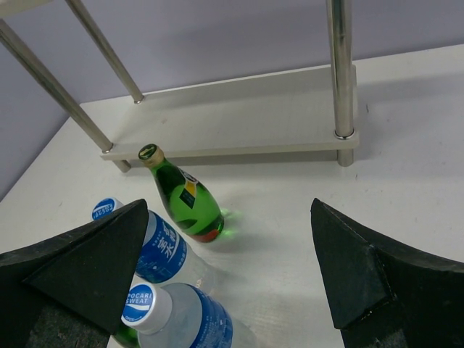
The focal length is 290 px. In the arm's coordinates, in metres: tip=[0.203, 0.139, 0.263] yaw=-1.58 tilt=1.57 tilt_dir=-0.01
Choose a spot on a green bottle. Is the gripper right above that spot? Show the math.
Green bottle: at (191, 206)
Going straight down, the gripper lands at: (303, 321)
Offset right in the picture ≈ -0.118 m
Offset up in the picture ≈ 0.129 m
Picture right, in the arm's axes = (cos(yaw), sin(yaw)) = (cos(-1.58), sin(-1.58)) = (-0.009, -1.000)
Picture up, in the arm's axes = (-sin(yaw), cos(yaw)) = (1.000, -0.009)
Move = offset right × picture right + offset up × picture up = -0.118 × (-0.009, -1.000) + 0.129 × (1.000, -0.009) = (0.130, 0.117) m
Target = tip + move = (0.203, 0.139) + (0.130, 0.117) = (0.333, 0.256) m
Distance to move = √(0.130² + 0.117²) = 0.175 m
Lined up (within 0.02 m)? 0.175 ≥ 0.02, so no
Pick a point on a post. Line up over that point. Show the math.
Post: at (344, 126)
Going straight down, the gripper lands at: (303, 321)
Offset right in the picture ≈ 0.100 m
Offset up in the picture ≈ 0.226 m
Picture right, in the arm's axes = (cos(yaw), sin(yaw)) = (cos(-1.58), sin(-1.58)) = (-0.009, -1.000)
Picture up, in the arm's axes = (-sin(yaw), cos(yaw)) = (1.000, -0.009)
Move = offset right × picture right + offset up × picture up = 0.100 × (-0.009, -1.000) + 0.226 × (1.000, -0.009) = (0.225, -0.102) m
Target = tip + move = (0.203, 0.139) + (0.225, -0.102) = (0.428, 0.037) m
Distance to move = √(0.225² + (-0.102)²) = 0.247 m
Lined up to begin with (within 0.02 m)? 0.247 ≥ 0.02, so no
